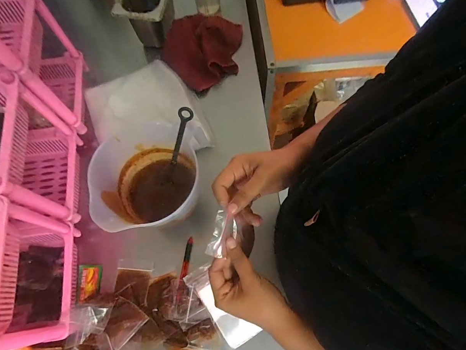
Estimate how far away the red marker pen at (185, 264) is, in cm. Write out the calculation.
Edge pixels: (191, 236), (178, 299)
Physical size across the line of sight ~ 12.3 cm
Size in pixels = sqrt((191 - 178)**2 + (299 - 236)**2) = 64 px
Focal length ~ 260 px
Depth = focal length * physical size / size in pixels = 260 * 12.3 / 64 = 50.0 cm
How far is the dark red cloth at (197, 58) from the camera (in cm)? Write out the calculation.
Edge pixels: (162, 47), (240, 47)
Physical size across the line of sight ~ 19.5 cm
Size in pixels = 240 - 162 = 78 px
Depth = focal length * physical size / size in pixels = 260 * 19.5 / 78 = 65.0 cm
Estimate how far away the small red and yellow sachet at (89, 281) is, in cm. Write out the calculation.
Edge pixels: (86, 264), (82, 302)
Physical size across the line of sight ~ 7.2 cm
Size in pixels = sqrt((86 - 82)**2 + (302 - 264)**2) = 38 px
Depth = focal length * physical size / size in pixels = 260 * 7.2 / 38 = 49.3 cm
